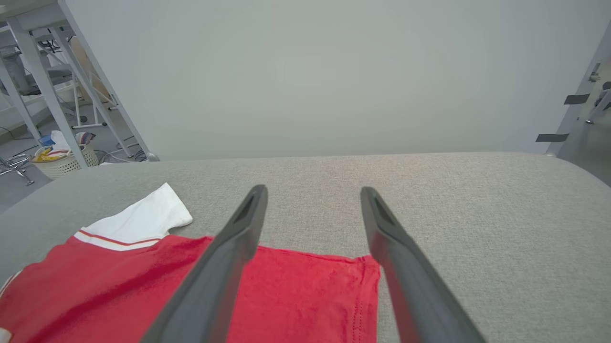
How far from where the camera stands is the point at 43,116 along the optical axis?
187.9 centimetres

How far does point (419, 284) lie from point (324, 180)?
302 mm

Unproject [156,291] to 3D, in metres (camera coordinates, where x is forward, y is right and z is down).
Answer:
(0.236, -0.152, 0.126)

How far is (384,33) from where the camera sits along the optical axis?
0.468 m

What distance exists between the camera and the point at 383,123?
1.914 feet

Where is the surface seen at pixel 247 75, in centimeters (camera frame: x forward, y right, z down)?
(57.9, -14.3, -23.6)

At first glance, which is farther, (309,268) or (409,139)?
(409,139)

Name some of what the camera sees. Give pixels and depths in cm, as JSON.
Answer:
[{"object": "basket", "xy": [62, 159], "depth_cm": 117.5}]

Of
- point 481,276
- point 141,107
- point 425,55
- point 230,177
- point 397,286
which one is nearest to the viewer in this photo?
point 397,286

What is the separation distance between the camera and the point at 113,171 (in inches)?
19.41

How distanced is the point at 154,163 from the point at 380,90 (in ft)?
1.716

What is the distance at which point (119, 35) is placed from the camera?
580 millimetres

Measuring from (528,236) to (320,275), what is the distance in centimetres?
22.8

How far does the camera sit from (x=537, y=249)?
228 millimetres

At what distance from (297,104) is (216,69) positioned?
0.221 metres

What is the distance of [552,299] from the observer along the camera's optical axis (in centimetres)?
18.8

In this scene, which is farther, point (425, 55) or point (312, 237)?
point (425, 55)

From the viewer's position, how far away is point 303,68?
0.542 m
